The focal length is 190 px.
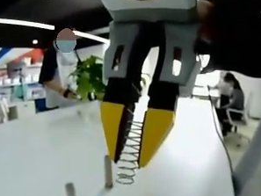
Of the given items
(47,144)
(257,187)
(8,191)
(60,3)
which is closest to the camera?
(257,187)

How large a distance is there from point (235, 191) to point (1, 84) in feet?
15.986

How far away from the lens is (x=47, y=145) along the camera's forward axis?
0.531 m

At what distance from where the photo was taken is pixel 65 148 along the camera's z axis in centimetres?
50.8

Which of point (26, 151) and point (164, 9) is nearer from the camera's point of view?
point (164, 9)

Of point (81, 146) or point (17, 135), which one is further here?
point (17, 135)

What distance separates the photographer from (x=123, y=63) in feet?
0.524

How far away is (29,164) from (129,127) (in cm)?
36.3

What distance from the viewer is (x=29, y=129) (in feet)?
2.484

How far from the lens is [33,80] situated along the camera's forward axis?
4.468 meters

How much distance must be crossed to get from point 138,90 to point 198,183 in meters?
0.239

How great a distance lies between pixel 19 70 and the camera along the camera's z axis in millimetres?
3972

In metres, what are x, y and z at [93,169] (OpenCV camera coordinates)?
(-0.079, 0.149, 0.368)

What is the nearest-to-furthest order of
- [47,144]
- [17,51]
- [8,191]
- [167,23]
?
1. [167,23]
2. [8,191]
3. [47,144]
4. [17,51]

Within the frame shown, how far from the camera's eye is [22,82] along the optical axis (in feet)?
12.925

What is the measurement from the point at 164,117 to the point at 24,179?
336 millimetres

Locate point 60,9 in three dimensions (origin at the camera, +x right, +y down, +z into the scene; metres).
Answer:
(-1.433, -2.023, 3.552)

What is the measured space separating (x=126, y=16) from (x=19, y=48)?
5334 millimetres

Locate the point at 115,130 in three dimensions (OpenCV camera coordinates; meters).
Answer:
(-0.012, 0.025, 0.144)

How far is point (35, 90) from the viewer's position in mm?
4318

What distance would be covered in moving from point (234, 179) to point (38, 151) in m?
0.516

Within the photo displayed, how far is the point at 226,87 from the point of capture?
316.0cm

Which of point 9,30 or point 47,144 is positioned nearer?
point 47,144
